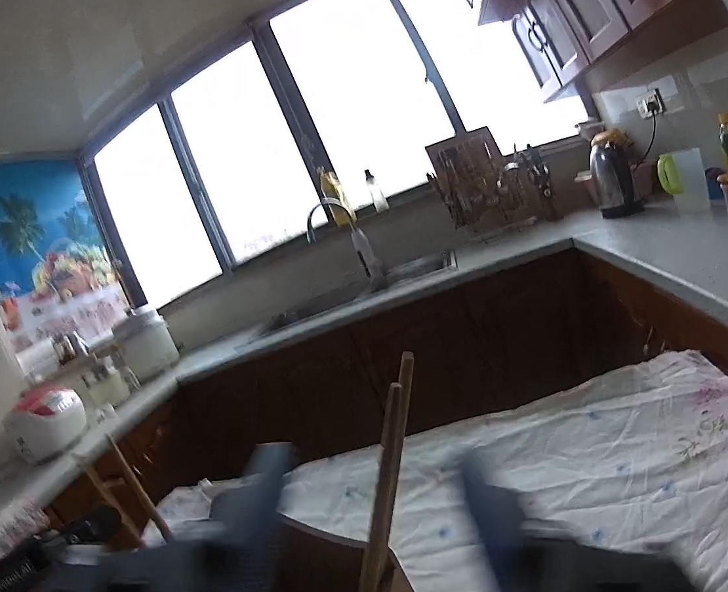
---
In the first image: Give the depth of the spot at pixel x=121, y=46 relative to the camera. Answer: Maybe 4.4 ft.
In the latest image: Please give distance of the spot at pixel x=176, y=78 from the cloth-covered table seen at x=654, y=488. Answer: It's about 8.0 ft.
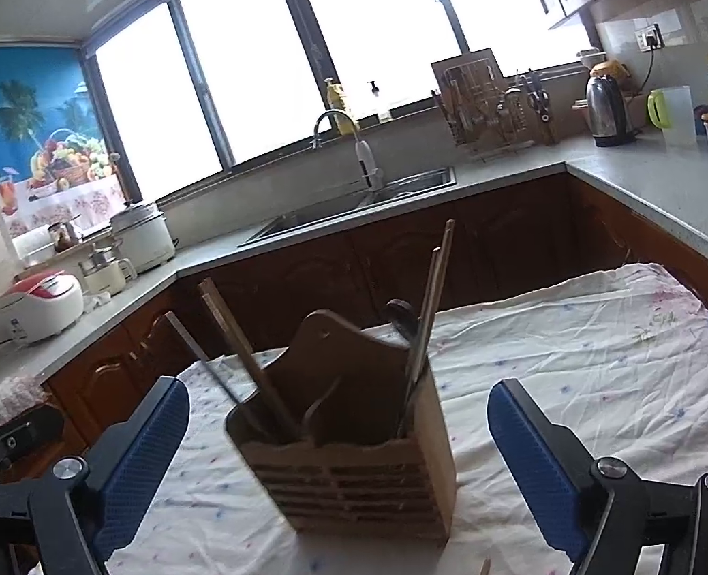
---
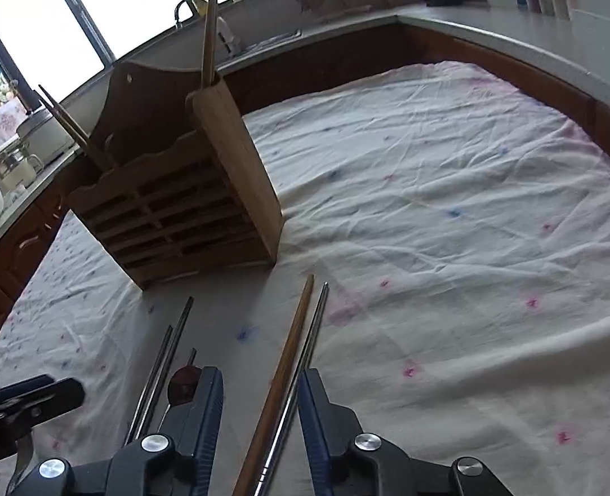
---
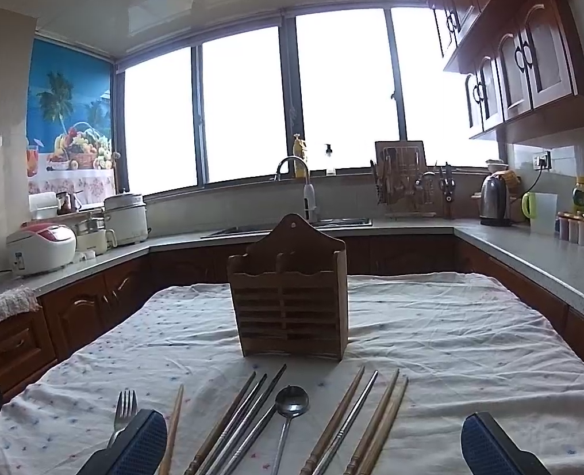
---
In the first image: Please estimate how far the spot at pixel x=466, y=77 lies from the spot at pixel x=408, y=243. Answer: 2.8 ft or so.
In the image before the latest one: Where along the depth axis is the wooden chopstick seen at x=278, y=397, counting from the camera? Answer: 0.6 ft from the camera.
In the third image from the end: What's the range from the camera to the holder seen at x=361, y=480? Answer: It's 0.9 ft away.
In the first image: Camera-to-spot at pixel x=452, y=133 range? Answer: 5.6 ft from the camera.
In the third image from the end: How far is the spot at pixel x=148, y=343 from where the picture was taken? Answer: The camera is 4.3 ft from the spot at pixel x=148, y=343.
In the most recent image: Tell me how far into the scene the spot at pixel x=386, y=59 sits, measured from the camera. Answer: Approximately 6.7 ft.
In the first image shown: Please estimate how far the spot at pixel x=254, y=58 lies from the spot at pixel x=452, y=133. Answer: It comes to 3.5 ft.
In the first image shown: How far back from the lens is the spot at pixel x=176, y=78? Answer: The depth is 5.9 ft.
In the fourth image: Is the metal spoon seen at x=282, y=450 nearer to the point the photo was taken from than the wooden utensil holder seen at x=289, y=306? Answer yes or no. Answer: Yes.
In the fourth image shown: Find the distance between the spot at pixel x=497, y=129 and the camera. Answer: That's 4.8 ft.
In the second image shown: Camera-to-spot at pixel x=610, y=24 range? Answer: 4.3 ft or so.
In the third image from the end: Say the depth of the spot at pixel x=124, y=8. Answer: It's 5.7 ft away.
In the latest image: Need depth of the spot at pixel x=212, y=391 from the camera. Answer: About 1.2 ft.
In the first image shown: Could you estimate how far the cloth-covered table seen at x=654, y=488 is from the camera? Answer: I'd say 0.8 ft.
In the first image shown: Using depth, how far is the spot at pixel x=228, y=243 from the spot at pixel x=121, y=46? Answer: Around 4.0 ft.
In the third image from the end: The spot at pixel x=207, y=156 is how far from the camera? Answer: Approximately 6.8 ft.
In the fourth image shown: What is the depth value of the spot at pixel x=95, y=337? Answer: The camera is 4.0 ft from the spot at pixel x=95, y=337.
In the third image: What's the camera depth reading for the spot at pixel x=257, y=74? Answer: Its depth is about 3.7 ft.
